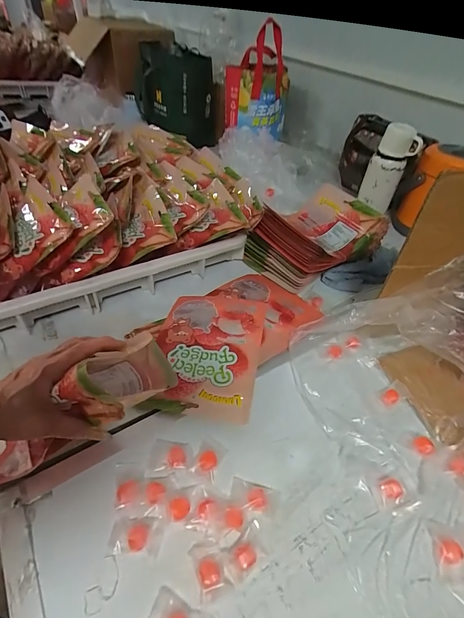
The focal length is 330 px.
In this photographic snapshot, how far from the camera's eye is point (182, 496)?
0.36m

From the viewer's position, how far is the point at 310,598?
0.31 metres

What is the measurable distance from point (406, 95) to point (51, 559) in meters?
1.54

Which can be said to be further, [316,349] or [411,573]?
[316,349]

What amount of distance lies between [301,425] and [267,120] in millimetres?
865

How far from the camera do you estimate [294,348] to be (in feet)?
1.71

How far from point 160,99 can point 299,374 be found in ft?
3.23

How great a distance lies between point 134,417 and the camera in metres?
0.43

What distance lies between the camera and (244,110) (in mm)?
929

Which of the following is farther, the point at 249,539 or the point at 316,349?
the point at 316,349

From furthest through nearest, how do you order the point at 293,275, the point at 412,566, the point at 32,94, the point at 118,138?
the point at 32,94 → the point at 118,138 → the point at 293,275 → the point at 412,566

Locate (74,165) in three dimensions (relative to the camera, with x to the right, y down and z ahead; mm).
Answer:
(-338, -308, 708)

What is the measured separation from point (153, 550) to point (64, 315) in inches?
14.85

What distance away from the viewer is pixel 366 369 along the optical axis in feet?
1.65

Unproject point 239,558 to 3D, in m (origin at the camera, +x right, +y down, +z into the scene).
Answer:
(0.007, 0.238, 0.315)

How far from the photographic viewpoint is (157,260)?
56.1cm

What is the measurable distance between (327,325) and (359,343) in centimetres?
7.8

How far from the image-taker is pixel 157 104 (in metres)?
1.06

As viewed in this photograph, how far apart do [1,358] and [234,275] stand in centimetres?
42.0

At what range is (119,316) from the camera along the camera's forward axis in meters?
0.57

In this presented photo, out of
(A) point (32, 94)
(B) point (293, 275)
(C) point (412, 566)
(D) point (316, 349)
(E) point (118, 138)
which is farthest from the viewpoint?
(A) point (32, 94)

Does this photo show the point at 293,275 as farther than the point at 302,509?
Yes

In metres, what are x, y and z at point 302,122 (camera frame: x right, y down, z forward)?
(0.257, -0.676, 1.196)
